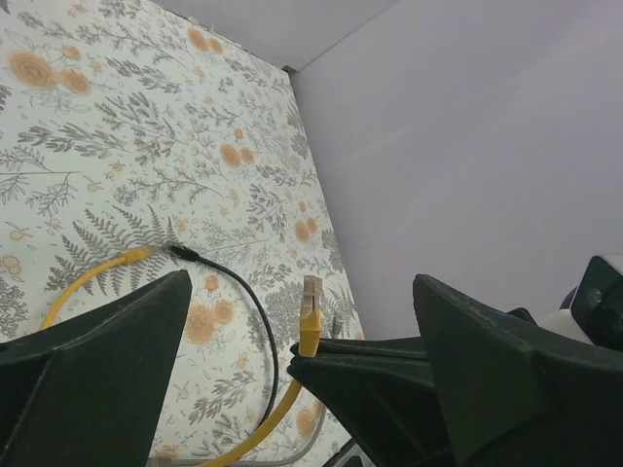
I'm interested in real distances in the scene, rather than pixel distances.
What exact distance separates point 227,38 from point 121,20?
0.769ft

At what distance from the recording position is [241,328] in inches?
19.39

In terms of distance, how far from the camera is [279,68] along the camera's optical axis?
0.834 m

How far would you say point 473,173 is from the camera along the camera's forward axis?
2.169 feet

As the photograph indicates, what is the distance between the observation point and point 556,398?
0.065 m

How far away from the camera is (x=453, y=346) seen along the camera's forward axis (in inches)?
4.32

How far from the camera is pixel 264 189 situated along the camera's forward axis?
0.624m

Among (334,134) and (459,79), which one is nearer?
(459,79)

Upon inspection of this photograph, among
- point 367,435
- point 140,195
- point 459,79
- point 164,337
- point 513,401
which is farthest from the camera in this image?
point 459,79

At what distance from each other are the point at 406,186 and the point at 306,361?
0.604 m

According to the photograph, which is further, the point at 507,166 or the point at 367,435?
the point at 507,166

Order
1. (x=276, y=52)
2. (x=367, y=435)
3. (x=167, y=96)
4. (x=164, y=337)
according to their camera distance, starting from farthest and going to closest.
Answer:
(x=276, y=52)
(x=167, y=96)
(x=367, y=435)
(x=164, y=337)

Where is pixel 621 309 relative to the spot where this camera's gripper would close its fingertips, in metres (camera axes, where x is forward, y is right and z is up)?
(0.018, 0.142, -0.014)

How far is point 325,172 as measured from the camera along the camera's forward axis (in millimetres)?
824

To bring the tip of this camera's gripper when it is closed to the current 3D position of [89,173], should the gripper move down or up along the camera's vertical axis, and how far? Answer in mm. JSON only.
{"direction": "up", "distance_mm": 84}

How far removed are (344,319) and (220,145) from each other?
36.8 cm

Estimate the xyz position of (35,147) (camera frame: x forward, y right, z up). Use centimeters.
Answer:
(35.8, -25.5, 8.5)

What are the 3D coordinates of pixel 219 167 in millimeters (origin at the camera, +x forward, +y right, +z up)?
(553, -122, 100)

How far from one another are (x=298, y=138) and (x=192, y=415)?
546 mm

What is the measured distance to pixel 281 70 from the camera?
80.2 cm

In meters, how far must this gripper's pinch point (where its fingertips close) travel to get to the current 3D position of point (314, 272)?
0.517

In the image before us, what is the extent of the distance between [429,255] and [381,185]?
0.166 m

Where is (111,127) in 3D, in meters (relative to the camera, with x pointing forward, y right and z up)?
(0.430, -0.219, 0.124)

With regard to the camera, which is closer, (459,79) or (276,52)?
(459,79)

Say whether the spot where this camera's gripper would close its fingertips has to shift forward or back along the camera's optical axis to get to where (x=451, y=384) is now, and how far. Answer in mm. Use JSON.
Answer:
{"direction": "back", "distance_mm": 38}

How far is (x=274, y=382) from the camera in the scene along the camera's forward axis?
50.1cm

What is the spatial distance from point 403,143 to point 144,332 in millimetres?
694
